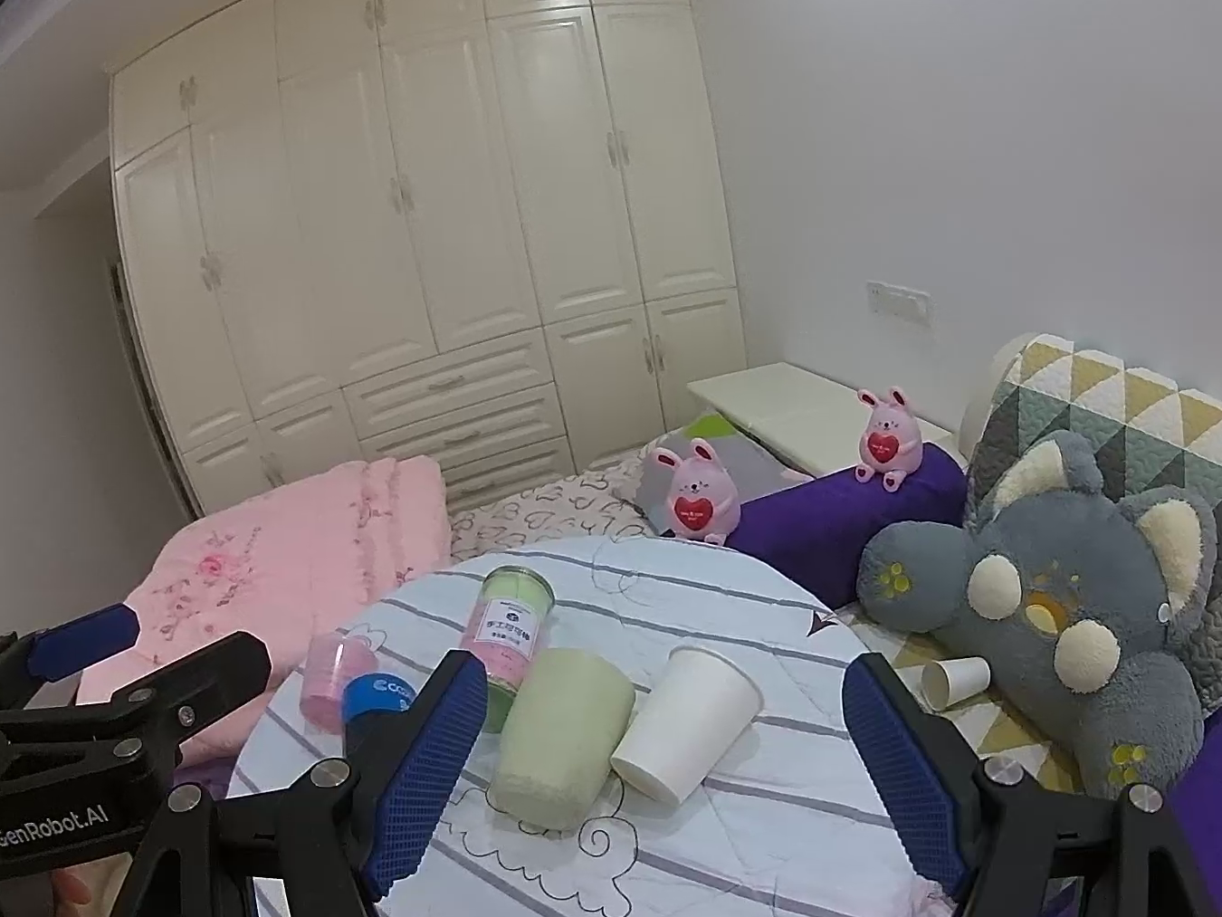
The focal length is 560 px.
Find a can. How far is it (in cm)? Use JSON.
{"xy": [513, 604], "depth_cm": 42.9}
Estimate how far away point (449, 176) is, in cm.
157.8
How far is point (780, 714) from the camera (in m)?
0.365
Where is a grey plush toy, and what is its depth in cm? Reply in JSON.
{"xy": [1076, 591], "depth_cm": 56.5}
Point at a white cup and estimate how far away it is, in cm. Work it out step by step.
Pixel: (704, 697)
Endpoints: (642, 701), (727, 749)
Apparent size = √((727 - 642)² + (749 - 701)²) = 98 px
Actual size ≈ 5.9 cm
Distance = focal length × actual size / apparent size = 560 × 5.9 / 98 = 33.7 cm
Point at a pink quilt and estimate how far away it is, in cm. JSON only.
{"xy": [281, 567], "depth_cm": 101.6}
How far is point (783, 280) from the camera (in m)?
1.752
